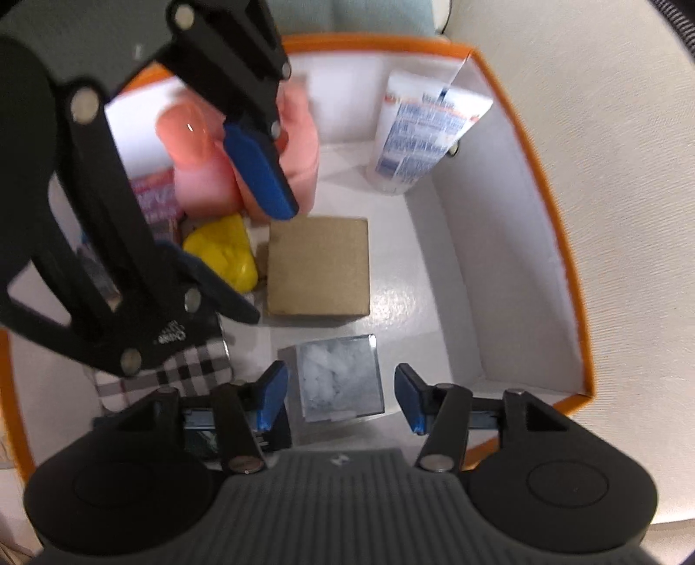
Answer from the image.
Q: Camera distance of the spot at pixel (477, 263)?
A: 0.217 metres.
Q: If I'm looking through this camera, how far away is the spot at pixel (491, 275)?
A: 0.203 metres.
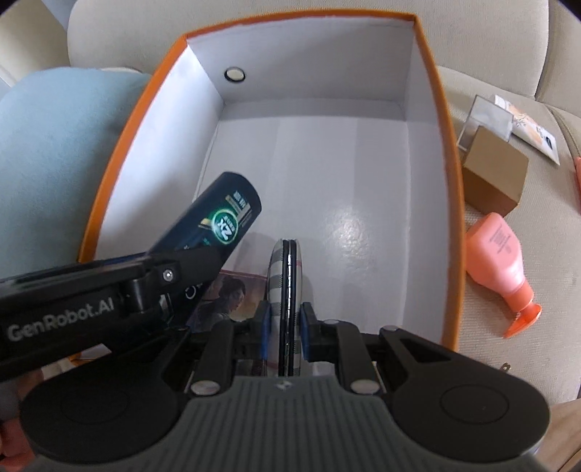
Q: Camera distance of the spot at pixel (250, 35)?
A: 0.178 metres.
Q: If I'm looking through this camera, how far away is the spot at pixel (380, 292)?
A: 0.190 metres.
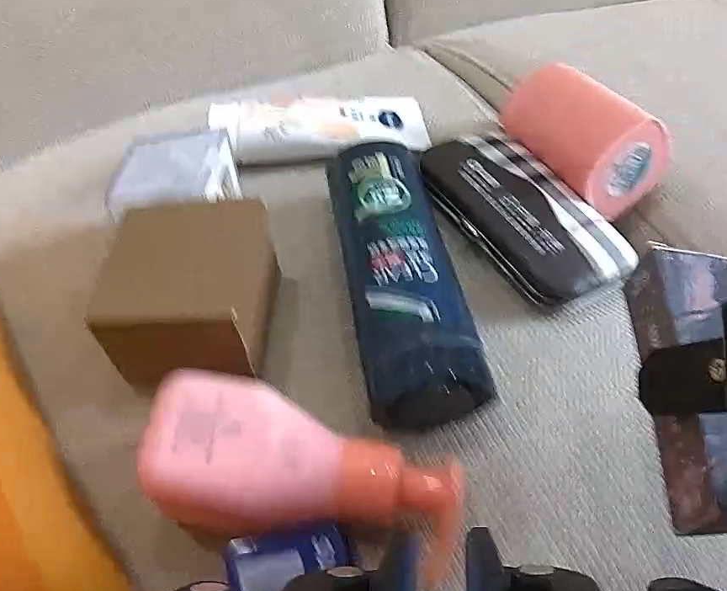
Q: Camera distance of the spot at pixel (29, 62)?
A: 0.359 metres.
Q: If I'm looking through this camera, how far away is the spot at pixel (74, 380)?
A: 0.239 metres.
